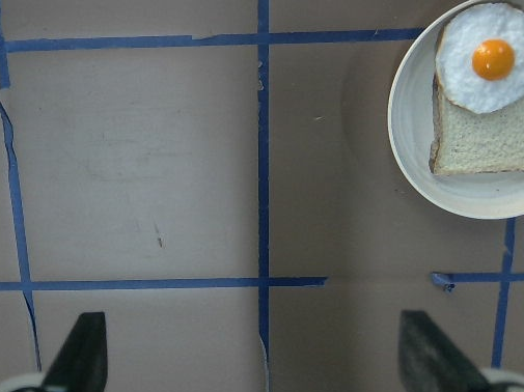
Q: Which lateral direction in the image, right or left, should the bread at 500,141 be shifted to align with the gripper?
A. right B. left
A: B
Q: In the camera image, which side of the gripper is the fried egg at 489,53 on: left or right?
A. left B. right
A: B
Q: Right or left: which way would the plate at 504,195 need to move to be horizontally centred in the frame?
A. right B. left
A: B
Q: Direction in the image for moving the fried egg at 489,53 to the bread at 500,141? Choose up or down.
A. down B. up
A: A
